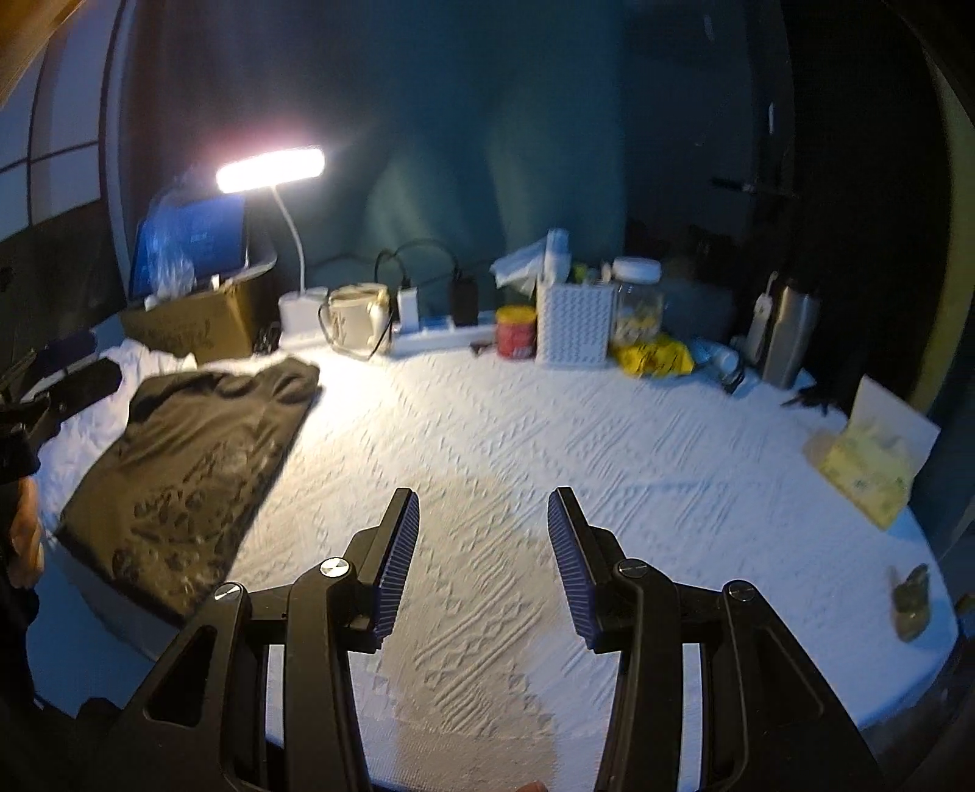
**Question:** Suppose the power strip gets packed so it sits right over the lamp. In the photo, does the power strip move left or right?
**Answer:** left

**Question:** If you pan a magnifier upward starting at the photo's bottom edge, which of the lamp or the power strip does it pass over first?
**Answer:** the power strip

**Question:** Does the lamp sit sideways between the power strip and the image's left edge?
**Answer:** yes

**Question:** Moving the steel flask the least distance sideways to touch a side border, which border, right or left, would it touch?
**Answer:** right

**Question:** After applying np.flipud to the image, which would appear higher, the steel flask or the lamp?
**Answer:** the steel flask

